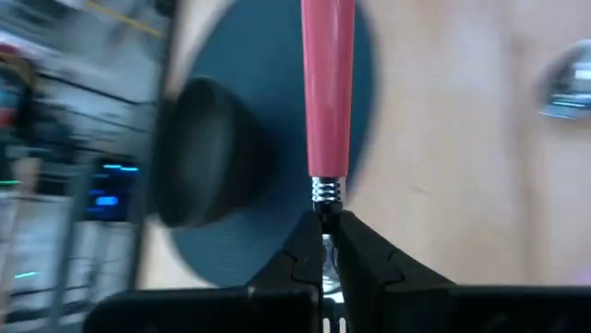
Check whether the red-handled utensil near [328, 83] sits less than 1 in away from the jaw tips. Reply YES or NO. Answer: NO
